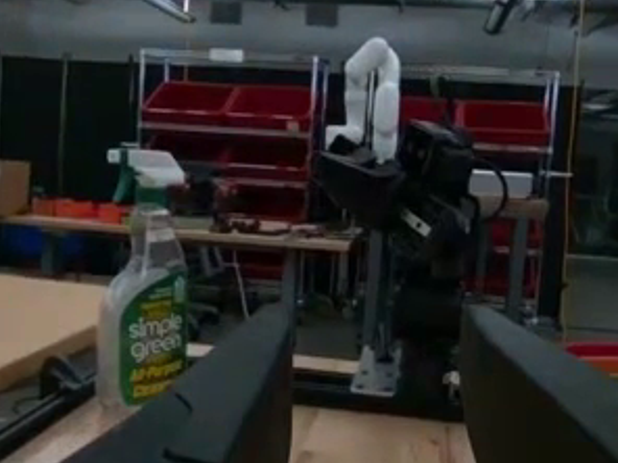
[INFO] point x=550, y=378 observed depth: 8cm
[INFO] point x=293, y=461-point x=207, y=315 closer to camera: point x=293, y=461
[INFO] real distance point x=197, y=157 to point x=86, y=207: 89cm
